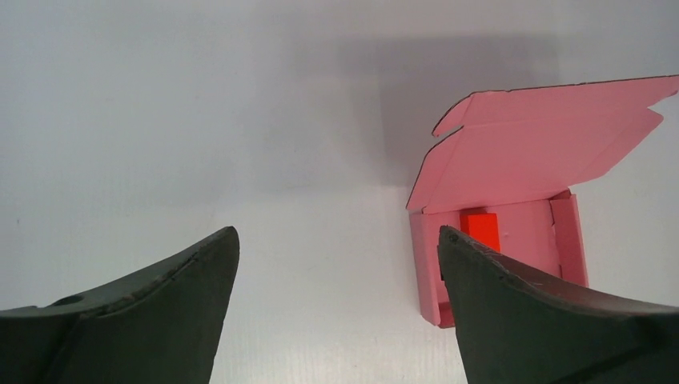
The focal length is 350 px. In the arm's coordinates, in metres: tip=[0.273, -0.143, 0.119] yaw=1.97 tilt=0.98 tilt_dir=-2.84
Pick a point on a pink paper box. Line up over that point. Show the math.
Pink paper box: at (543, 138)
Where the gripper would land: (318, 231)
Offset right in the picture ≈ 0.126 m
Offset up in the picture ≈ 0.054 m
Picture right, in the arm's axes = (cos(yaw), sin(yaw)) = (cos(1.97), sin(1.97)) = (-0.389, 0.921)
Picture up, in the arm's axes = (-sin(yaw), cos(yaw)) = (-0.921, -0.389)
Move = offset right * picture right + offset up * picture up = 0.126 * (-0.389, 0.921) + 0.054 * (-0.921, -0.389) = (-0.099, 0.095) m
Target = tip + move = (0.273, -0.143) + (-0.099, 0.095) = (0.174, -0.048) m
Length of the move = sqrt((-0.099)^2 + 0.095^2) = 0.137 m
Already lined up (within 0.02 m)? 0.137 >= 0.02, so no
